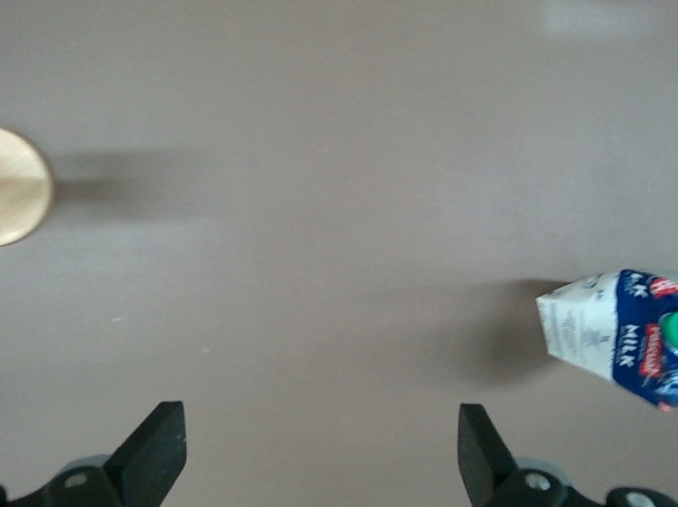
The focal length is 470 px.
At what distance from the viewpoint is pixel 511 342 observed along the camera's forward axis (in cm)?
54.7

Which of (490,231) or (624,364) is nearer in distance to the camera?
(624,364)

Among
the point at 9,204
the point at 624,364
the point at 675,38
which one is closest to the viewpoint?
the point at 624,364

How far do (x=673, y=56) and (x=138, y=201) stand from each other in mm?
663

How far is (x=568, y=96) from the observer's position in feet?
1.808

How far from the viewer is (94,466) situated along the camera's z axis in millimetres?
112

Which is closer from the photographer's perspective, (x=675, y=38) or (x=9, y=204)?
(x=9, y=204)

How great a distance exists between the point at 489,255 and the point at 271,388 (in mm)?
294

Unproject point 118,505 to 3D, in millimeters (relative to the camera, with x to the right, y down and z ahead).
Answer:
(-44, 50, 92)

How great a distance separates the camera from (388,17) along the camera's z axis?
531 mm

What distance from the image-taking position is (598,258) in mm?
556

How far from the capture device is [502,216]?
0.544m

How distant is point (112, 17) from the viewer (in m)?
0.504

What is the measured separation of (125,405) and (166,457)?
0.427m

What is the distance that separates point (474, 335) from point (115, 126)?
0.465 meters

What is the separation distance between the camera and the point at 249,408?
52.0cm

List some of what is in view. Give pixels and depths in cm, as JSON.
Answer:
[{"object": "milk", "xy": [628, 337], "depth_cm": 41.3}]

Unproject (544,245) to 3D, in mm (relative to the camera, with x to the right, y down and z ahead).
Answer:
(246, -10, 550)
